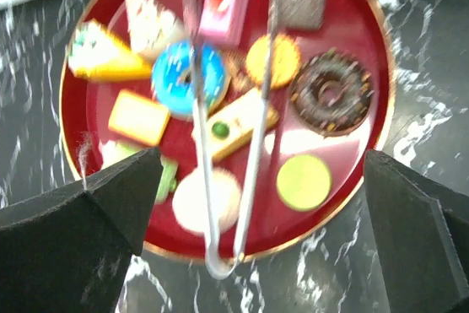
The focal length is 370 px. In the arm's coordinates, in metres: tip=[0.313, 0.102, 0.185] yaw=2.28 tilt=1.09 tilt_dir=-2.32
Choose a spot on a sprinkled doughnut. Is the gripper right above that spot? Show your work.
Sprinkled doughnut: at (331, 87)
Where the gripper would land: (307, 173)
Error right in the image ≈ 0.023 m
Error up in the image ≈ 0.067 m
Image right, in the arm's axes = (cos(yaw), sin(yaw)) = (cos(2.28), sin(2.28)) = (-0.651, 0.759)
Image up, in the arm's axes = (-sin(yaw), cos(yaw)) = (-0.759, -0.651)
Move = error right * image right + error up * image up = 0.023 * (-0.651, 0.759) + 0.067 * (-0.759, -0.651) = (-0.066, -0.026) m
Target = tip + move = (0.313, 0.102) + (-0.066, -0.026) = (0.247, 0.076) m
Length of the move = sqrt((-0.066)^2 + (-0.026)^2) = 0.071 m
Lined up (within 0.02 m)? 0.071 >= 0.02, so no
